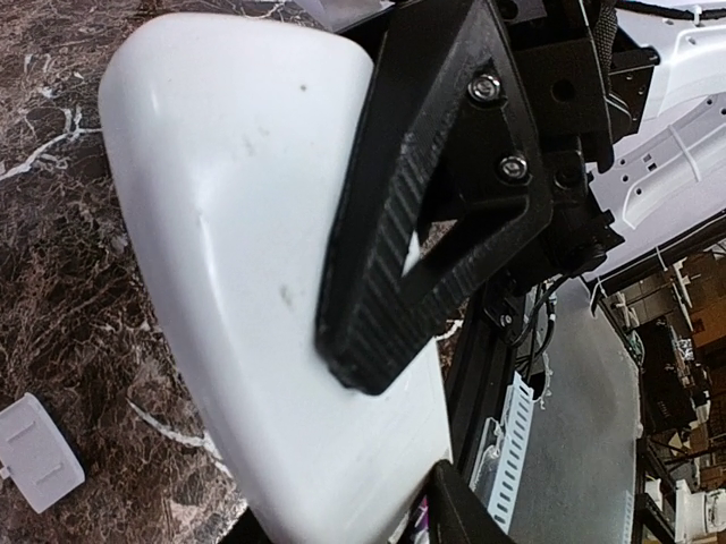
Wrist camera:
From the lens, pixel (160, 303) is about 0.045 metres away.
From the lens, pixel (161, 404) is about 0.177 metres away.
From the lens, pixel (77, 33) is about 0.225 metres away.
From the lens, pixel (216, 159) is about 0.043 metres away.
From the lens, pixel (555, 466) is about 0.349 metres away.
